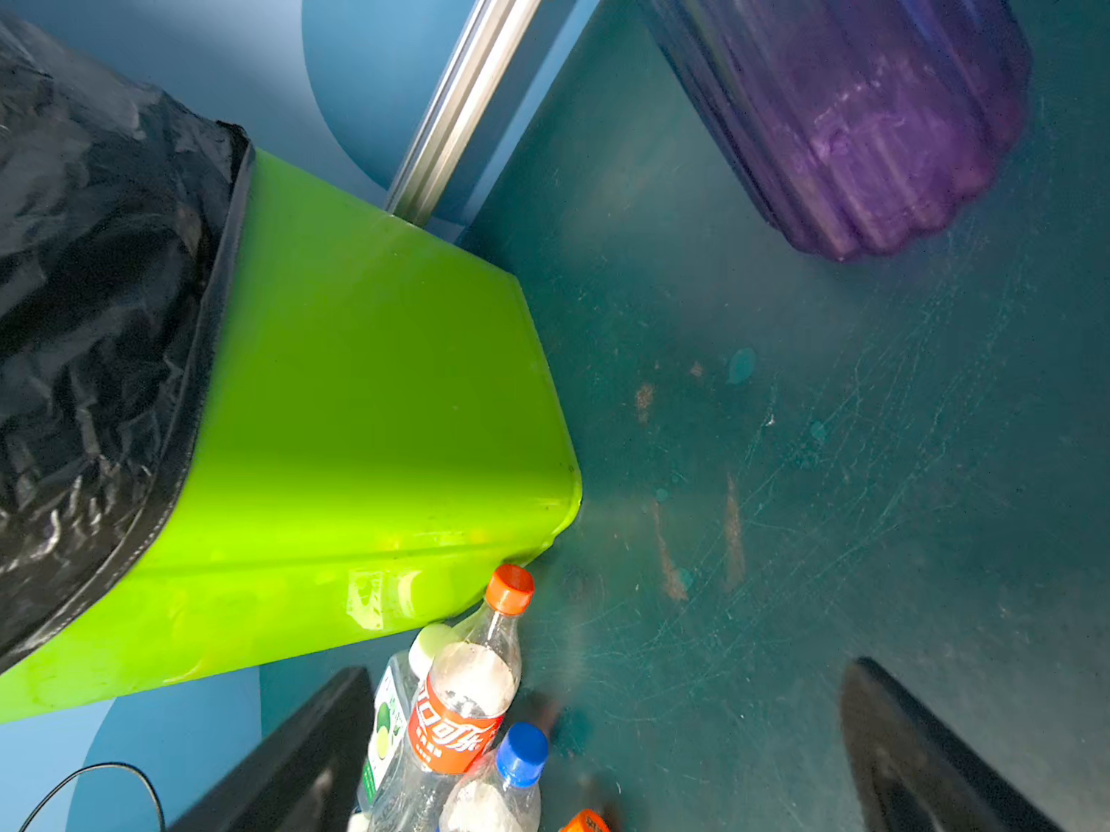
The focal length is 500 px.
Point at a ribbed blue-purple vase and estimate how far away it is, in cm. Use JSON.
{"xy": [853, 130], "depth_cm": 16.1}
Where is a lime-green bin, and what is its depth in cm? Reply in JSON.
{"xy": [353, 428], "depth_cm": 24.2}
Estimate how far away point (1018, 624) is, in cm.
18.0
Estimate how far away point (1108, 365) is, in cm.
17.3
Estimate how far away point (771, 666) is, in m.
0.240
